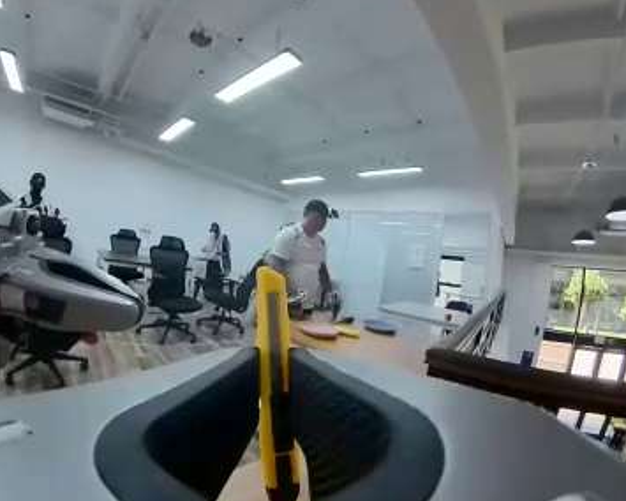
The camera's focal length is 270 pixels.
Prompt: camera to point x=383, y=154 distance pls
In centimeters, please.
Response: ~563.4 cm

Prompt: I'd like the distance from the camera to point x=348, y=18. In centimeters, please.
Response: ~221.4 cm

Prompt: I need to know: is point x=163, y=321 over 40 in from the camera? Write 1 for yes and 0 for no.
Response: 1

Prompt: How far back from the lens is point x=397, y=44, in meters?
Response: ~2.530 m

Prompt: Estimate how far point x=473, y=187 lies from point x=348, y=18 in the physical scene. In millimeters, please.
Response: ~3970 mm

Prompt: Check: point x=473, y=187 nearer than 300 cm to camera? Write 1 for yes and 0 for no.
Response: 0

